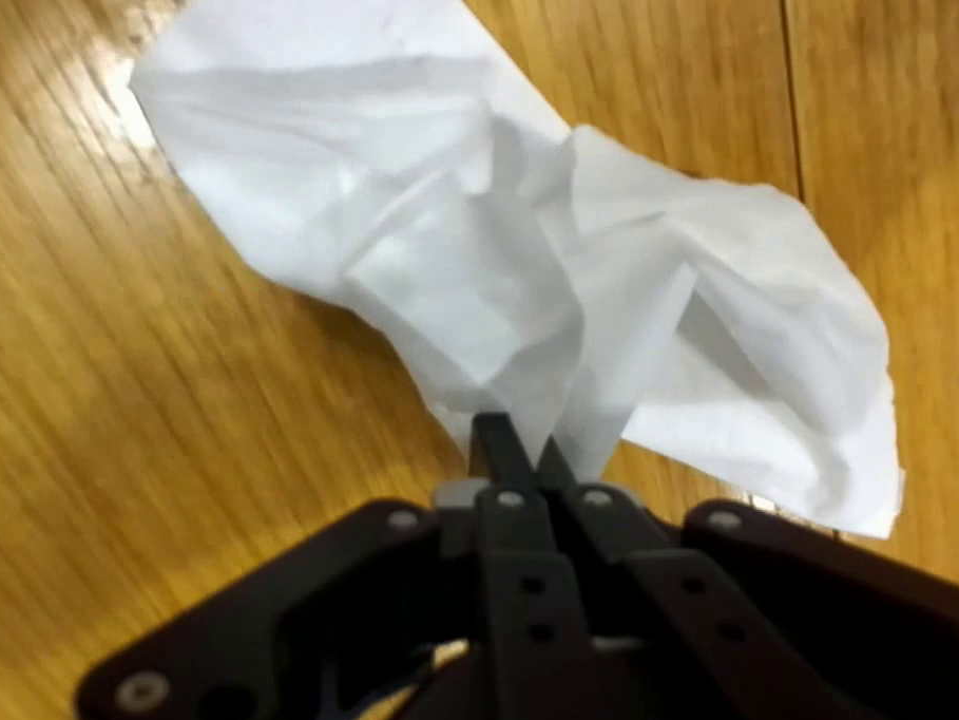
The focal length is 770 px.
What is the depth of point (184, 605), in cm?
22.2
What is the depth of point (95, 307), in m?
0.176
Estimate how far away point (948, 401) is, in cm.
20.4
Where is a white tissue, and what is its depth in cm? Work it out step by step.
Location: (606, 297)
Edge pixels: (156, 40), (900, 482)
Size in pixels = √((900 − 156)² + (482 − 40)²) = 865 px
Real size ≈ 18.5 cm
Depth = focal length × real size ÷ size in pixels = 770 × 18.5 ÷ 865 = 16.5 cm
